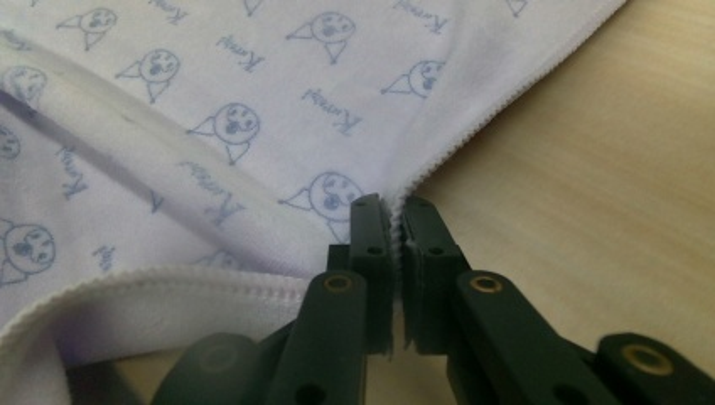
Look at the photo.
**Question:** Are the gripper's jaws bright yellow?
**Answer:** No, the gripper's jaws are dark, close to black.

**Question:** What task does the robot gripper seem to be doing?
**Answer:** Gripping a cloth's edge

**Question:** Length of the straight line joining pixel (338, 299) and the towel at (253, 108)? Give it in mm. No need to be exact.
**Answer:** 126 mm

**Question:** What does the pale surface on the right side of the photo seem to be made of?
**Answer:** Wood or wood-look laminate

